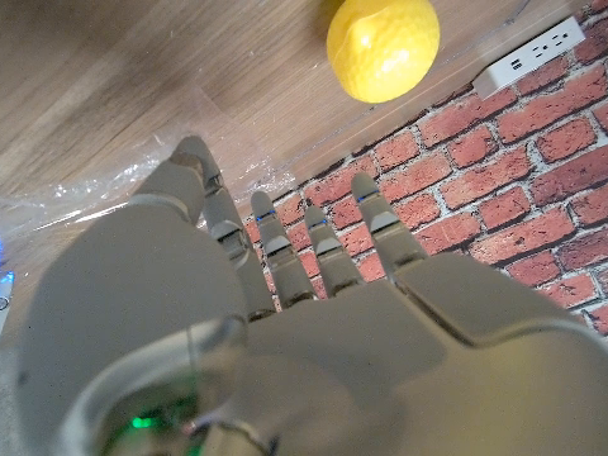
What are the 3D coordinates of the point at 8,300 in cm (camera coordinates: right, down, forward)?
(-27.4, 6.2, 22.0)

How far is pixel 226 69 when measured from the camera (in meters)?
0.17

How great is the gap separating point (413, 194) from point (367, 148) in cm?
14.4

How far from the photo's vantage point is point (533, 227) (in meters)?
0.68

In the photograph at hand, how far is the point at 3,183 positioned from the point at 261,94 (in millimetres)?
178

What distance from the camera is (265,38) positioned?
0.548ft

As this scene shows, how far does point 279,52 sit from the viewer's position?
0.19 m

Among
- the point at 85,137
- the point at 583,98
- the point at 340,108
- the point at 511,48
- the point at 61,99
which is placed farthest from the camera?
the point at 583,98

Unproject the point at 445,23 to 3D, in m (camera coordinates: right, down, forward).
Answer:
(0.131, -0.180, 0.298)

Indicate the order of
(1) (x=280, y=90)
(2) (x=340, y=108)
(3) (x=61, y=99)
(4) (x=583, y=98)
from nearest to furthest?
(3) (x=61, y=99) → (1) (x=280, y=90) → (2) (x=340, y=108) → (4) (x=583, y=98)

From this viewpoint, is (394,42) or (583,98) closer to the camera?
(394,42)

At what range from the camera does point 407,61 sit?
16.8cm

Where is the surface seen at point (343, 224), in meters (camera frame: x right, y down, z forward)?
(0.093, -0.007, 0.726)

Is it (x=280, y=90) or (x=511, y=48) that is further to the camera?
(x=511, y=48)

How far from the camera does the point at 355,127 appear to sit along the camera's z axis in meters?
0.49

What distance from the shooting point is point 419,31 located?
16.3 centimetres

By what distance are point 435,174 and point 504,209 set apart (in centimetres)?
15.6

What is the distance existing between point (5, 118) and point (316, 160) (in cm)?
47.9

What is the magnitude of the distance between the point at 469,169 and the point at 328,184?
0.993 ft

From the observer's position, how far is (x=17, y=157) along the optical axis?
13.2 centimetres

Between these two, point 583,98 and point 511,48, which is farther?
point 583,98

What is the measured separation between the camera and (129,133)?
0.17 m

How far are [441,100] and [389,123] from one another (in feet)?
0.54
